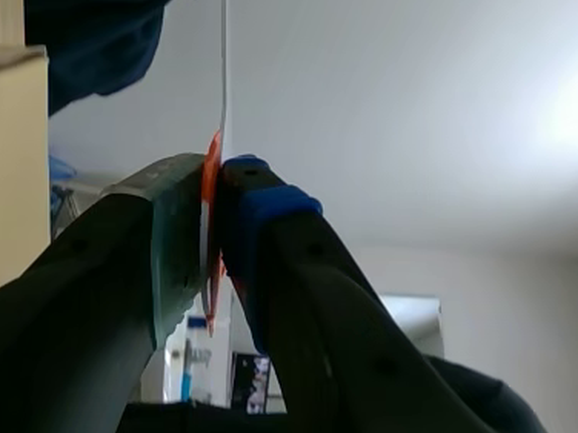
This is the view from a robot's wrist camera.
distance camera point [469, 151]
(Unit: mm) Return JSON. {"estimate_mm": 1834}
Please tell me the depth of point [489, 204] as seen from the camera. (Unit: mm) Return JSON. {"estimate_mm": 2170}
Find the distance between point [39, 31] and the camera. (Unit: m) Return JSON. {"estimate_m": 0.534}
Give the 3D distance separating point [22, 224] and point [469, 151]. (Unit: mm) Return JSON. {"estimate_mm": 1764}
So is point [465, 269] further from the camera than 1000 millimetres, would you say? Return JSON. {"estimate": true}
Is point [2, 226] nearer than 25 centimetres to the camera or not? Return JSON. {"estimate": true}
